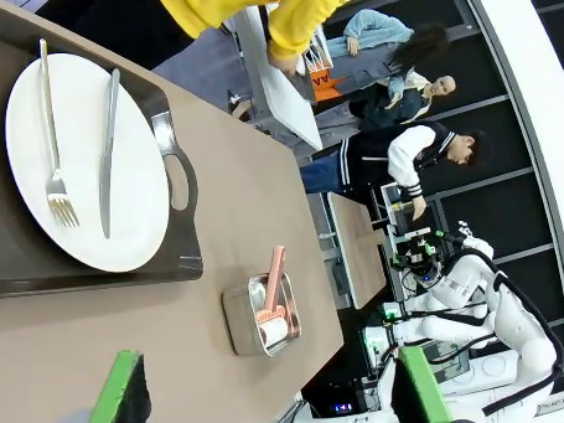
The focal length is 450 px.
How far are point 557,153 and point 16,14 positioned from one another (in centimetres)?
430.5

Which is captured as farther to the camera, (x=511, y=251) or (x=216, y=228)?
(x=511, y=251)

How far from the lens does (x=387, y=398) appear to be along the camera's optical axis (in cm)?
212.1

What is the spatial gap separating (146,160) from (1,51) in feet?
0.762

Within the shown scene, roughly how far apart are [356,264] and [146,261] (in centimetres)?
191.8

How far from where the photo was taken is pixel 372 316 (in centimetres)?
233.9

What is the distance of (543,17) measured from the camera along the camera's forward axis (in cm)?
358.8

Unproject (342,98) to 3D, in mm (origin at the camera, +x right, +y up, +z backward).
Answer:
(502, 930, -3620)

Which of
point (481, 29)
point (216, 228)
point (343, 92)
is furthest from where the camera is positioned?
point (481, 29)

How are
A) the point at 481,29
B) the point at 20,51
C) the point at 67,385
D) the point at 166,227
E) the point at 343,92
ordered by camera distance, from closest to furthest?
the point at 67,385 → the point at 20,51 → the point at 166,227 → the point at 343,92 → the point at 481,29

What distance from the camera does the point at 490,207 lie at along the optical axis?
4170 mm

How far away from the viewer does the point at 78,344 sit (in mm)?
388

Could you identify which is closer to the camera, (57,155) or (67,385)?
(67,385)

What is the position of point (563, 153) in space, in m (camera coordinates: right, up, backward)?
(2.606, 0.567, -3.600)

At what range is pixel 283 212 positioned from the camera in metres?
1.067

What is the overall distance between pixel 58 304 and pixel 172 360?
18.4 cm

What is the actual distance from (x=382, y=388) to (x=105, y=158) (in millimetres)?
2053

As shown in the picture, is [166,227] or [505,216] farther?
[505,216]

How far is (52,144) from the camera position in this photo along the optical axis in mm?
406

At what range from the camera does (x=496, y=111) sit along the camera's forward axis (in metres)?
4.050

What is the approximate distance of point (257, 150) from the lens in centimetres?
103.1

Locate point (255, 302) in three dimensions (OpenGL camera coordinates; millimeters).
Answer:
(-41, -142, -700)

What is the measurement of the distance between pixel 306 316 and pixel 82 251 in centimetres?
68.9
